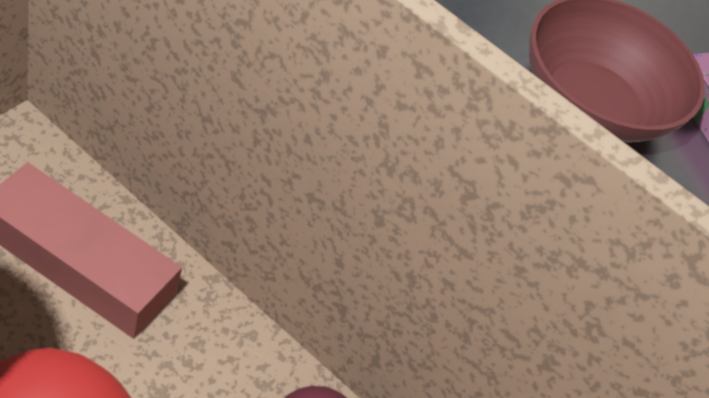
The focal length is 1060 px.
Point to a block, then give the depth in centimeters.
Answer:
(80, 249), 50.0 centimeters

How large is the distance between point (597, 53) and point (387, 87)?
0.361m

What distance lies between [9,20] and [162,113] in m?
0.095

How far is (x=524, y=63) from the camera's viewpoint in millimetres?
700

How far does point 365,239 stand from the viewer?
44.6cm

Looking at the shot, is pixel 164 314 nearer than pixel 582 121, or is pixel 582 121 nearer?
pixel 582 121

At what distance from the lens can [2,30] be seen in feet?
1.708

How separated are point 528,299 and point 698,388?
6.8cm

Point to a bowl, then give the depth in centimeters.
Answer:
(616, 66), 71.2 centimeters

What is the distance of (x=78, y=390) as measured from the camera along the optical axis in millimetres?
400

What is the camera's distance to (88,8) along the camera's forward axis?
0.491m

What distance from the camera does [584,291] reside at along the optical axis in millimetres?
379

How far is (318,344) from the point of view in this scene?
514 millimetres

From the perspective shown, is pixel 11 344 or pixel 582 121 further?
pixel 11 344

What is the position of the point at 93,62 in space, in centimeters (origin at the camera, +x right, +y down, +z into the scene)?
(-12.5, -6.5, 51.2)

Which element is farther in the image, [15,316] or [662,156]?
[662,156]

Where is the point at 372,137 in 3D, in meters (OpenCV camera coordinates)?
(0.007, -0.024, 0.409)

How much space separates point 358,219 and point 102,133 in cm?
17.0

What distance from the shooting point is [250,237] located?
19.79 inches
